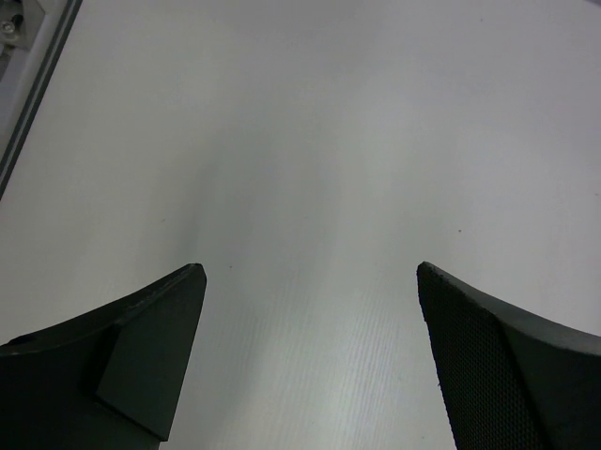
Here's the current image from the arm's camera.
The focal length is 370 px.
### In terms of distance from the camera, by what margin does the point at (430,49) exceed the point at (192,233) (cm)? A rough figure will do. Leave out the unit.
9

### Which is more close to camera, the point at (110,121) or the point at (475,311)?
point at (475,311)

### Compute the depth of the point at (307,409) in camera coordinates. I need it in cm. A rough figure will do. Leave out the unit.
34

### Work out how far the point at (123,176) is from the point at (561,301). I need it in cm. A rough figure will do. Leave out the unit.
49

